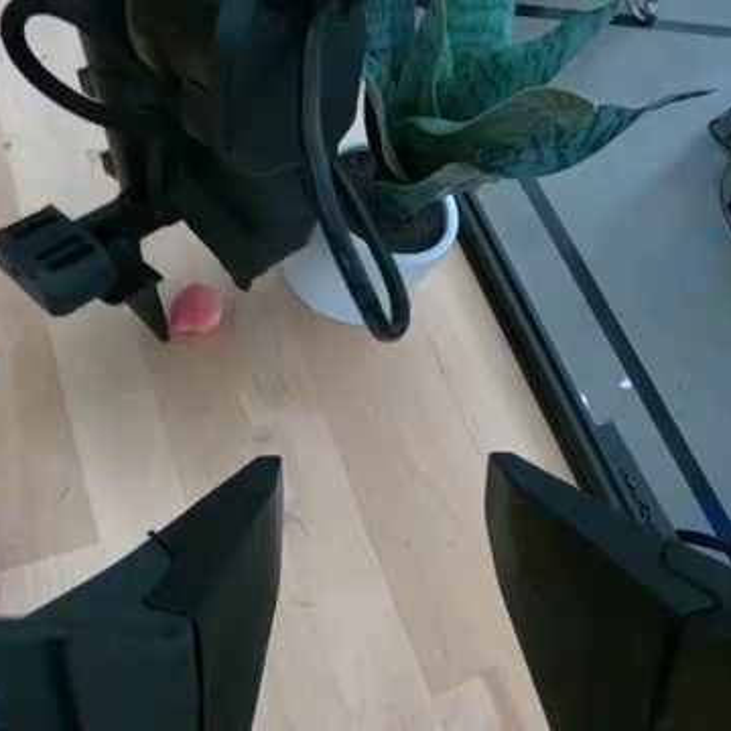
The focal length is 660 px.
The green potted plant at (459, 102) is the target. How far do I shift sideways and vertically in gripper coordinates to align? 6 cm right / 7 cm up.
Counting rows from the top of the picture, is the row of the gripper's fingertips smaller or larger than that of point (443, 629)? Smaller.
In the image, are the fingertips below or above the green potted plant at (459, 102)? Below.
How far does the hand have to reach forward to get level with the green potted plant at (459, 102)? Approximately 26 cm.
